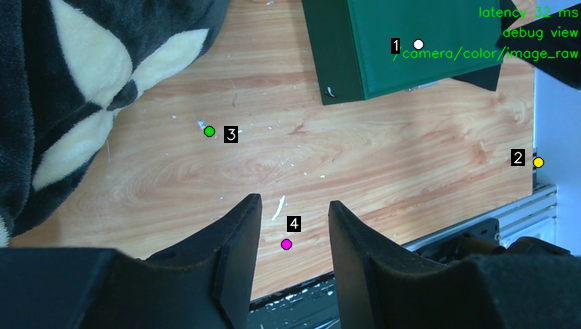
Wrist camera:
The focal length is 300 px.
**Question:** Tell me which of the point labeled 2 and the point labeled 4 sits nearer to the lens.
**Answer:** the point labeled 4

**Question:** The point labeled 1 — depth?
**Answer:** about 31.9 centimeters

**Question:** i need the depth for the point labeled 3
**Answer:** about 32.8 centimeters

